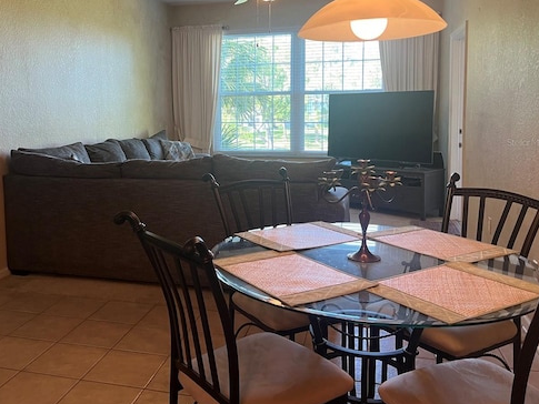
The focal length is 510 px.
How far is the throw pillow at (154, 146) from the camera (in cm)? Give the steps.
Opposite edges: (161, 130), (161, 159)
Physical size ≈ 33.2 cm
Size in the image = 159 - 130 = 29 px
Depth = focal length * physical size / size in the image = 510 * 33.2 / 29 = 583.9 cm
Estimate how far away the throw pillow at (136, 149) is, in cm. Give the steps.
Opposite edges: (119, 141), (150, 159)
Physical size ≈ 37.2 cm
Size in the image = sqrt((150 - 119)^2 + (159 - 141)^2) = 36 px
Depth = focal length * physical size / size in the image = 510 * 37.2 / 36 = 527.0 cm
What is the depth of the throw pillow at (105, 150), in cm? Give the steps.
Opposite edges: (86, 151), (123, 150)
Physical size ≈ 34.4 cm
Size in the image = sqrt((123 - 86)^2 + (151 - 150)^2) = 37 px
Depth = focal length * physical size / size in the image = 510 * 34.4 / 37 = 474.2 cm
